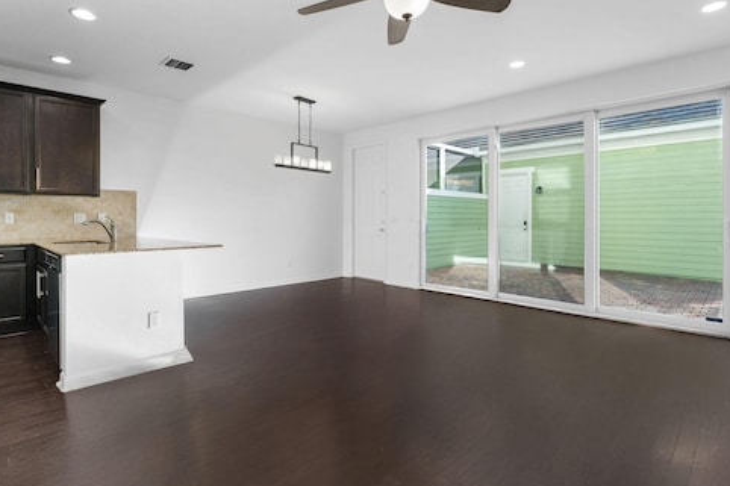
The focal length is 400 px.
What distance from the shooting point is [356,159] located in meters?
7.29

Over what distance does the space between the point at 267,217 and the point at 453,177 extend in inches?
118

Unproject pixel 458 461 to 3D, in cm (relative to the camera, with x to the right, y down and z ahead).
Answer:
(44, 104, 203)

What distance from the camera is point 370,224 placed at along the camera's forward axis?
717cm

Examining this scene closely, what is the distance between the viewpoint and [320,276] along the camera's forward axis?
283 inches

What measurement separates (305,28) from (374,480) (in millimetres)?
3142

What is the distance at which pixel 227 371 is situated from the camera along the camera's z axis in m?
3.07

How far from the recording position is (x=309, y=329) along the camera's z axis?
4.17 m

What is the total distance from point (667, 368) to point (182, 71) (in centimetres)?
518

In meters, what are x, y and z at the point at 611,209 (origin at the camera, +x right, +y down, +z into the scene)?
(2.76, -0.40, 4.63)

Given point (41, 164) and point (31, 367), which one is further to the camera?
point (41, 164)

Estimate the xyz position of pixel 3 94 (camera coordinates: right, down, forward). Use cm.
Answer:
(-353, -145, 364)

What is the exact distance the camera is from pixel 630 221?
14.9ft

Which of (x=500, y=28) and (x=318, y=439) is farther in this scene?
(x=500, y=28)

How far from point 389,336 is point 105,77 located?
4.22 metres

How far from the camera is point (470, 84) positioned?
4.67m

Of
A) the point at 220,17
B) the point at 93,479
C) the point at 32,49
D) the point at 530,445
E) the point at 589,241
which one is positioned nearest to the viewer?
the point at 93,479

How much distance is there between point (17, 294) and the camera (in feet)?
12.4

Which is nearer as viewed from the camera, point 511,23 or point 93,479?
point 93,479

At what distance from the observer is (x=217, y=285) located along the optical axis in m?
5.80

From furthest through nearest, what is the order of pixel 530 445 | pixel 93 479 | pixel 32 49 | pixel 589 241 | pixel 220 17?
pixel 589 241
pixel 32 49
pixel 220 17
pixel 530 445
pixel 93 479

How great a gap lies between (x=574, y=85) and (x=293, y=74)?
3.25 metres

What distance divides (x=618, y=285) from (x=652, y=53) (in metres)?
2.46
